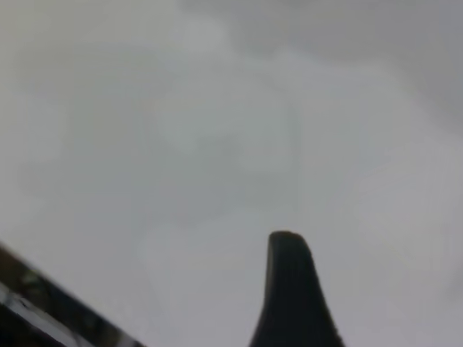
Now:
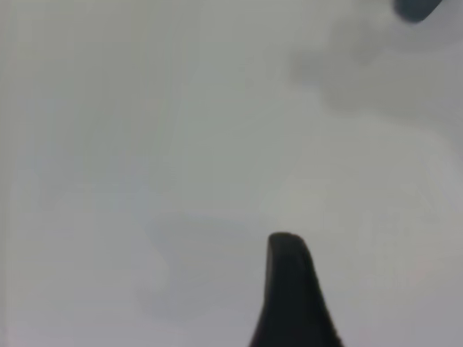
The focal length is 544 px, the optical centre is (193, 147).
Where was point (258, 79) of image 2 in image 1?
out of view
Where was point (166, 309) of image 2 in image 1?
[222, 67]
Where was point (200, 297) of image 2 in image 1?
[289, 47]
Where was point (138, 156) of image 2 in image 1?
out of view
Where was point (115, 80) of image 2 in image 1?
out of view
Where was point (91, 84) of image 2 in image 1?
out of view
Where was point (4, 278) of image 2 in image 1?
out of view
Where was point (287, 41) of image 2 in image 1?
out of view
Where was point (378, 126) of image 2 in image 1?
out of view
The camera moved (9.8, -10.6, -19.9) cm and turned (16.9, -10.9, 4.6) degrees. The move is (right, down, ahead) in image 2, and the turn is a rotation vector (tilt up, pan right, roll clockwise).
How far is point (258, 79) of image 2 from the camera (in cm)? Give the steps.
Match in image 1: out of view, so can't triangulate
Depth ~ 38.9 cm
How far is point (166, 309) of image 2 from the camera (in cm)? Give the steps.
Match in image 1: (222, 67)
Lens distortion: small
With the camera's turn undone = (222, 67) rotated by (-16.9, 10.9, -4.6) degrees = (329, 223)
Disparity in x = 329 - 166 = 163 px
Pixels from centre = 329 - 193 = 136 px
Depth = (focal length * move right - pixels from centre * move ahead) / disparity = (544 * 9.8 - 136 * (-19.9)) / 163 = (5331.2 - (-2706.4)) / 163 = 8037.6 / 163 = 49.3 cm
